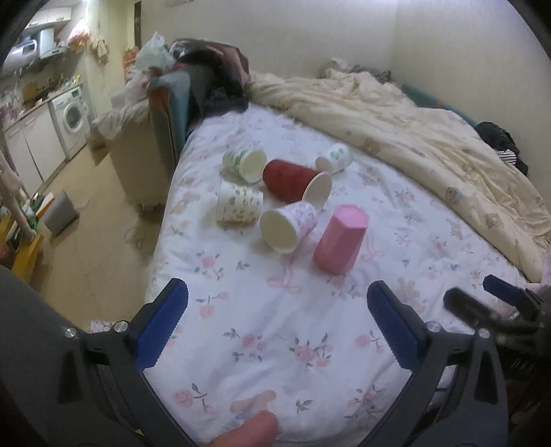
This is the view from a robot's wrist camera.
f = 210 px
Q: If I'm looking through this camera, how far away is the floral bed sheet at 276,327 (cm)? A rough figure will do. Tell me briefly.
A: The floral bed sheet at 276,327 appears at a camera distance of 24 cm.
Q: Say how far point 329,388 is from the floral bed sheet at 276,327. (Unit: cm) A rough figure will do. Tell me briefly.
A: Between point 329,388 and the floral bed sheet at 276,327, the distance is 10 cm.
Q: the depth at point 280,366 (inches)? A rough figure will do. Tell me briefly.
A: The distance from the camera to point 280,366 is 8 in.
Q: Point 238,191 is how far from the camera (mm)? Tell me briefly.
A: Looking through the camera, point 238,191 is about 329 mm away.
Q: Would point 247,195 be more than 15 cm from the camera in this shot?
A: Yes
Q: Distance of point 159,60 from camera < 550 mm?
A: No
